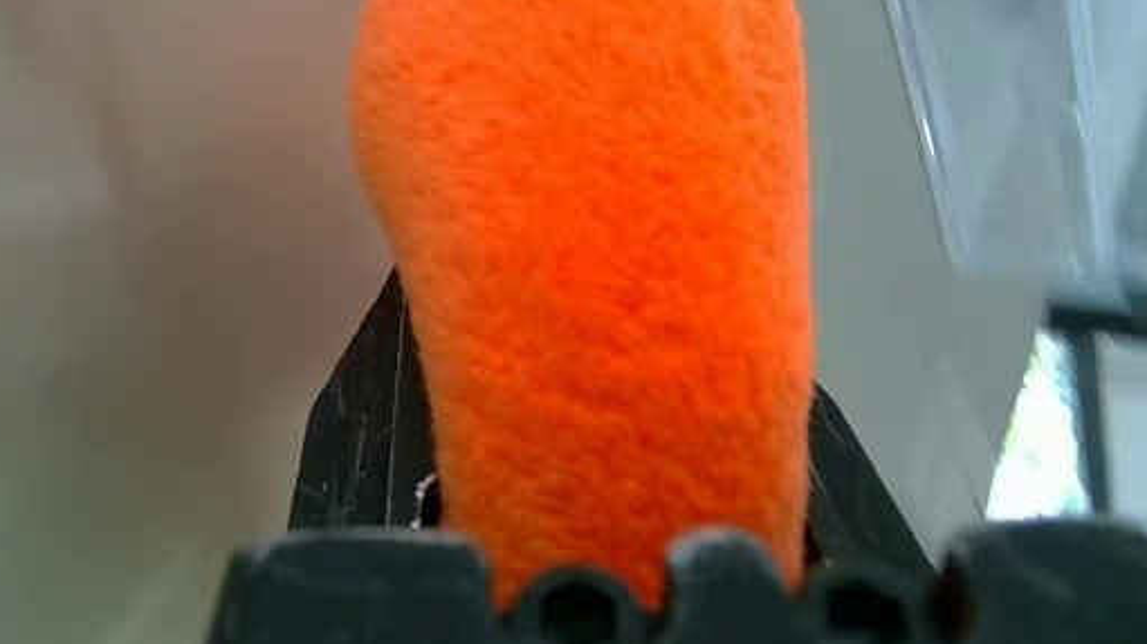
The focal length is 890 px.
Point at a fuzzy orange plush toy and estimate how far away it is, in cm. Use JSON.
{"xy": [582, 142], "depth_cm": 6.1}
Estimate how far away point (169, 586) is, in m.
0.094
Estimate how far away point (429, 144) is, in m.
0.065
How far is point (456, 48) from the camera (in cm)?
6.6
